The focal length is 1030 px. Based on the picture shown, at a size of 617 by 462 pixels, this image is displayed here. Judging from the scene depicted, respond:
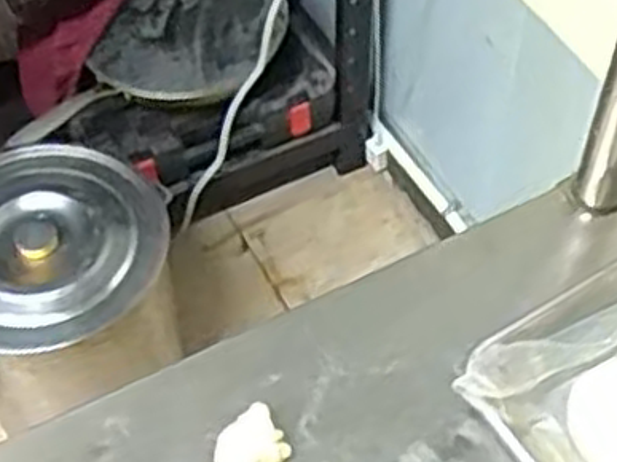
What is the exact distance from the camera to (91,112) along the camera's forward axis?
1617 millimetres

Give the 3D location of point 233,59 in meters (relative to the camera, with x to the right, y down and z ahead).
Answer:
(-0.114, -0.261, 1.623)

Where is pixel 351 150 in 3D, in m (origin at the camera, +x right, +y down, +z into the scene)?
(0.077, -0.141, 1.847)

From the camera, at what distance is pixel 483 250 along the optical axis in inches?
27.99

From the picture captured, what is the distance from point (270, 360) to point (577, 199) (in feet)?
0.860

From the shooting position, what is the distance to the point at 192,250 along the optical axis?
1775 mm

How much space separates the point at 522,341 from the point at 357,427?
11.5cm

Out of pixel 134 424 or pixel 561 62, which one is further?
pixel 561 62

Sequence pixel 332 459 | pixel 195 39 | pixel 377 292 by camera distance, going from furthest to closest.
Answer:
pixel 195 39 → pixel 377 292 → pixel 332 459

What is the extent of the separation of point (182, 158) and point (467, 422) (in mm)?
1113

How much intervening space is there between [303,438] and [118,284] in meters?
0.703

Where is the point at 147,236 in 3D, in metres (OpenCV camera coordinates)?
(-0.208, 0.008, 1.350)

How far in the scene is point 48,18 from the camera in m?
1.723

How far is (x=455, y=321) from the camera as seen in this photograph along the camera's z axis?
2.216 feet

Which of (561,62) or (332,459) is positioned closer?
(332,459)

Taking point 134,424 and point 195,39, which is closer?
point 134,424

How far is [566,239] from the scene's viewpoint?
29.21 inches

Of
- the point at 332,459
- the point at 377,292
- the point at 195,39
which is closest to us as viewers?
the point at 332,459

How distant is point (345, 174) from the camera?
1.895 metres

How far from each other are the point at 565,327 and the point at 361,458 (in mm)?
153

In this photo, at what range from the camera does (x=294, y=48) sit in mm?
1695

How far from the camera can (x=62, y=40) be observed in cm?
165.7

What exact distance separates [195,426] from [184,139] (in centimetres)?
108.4
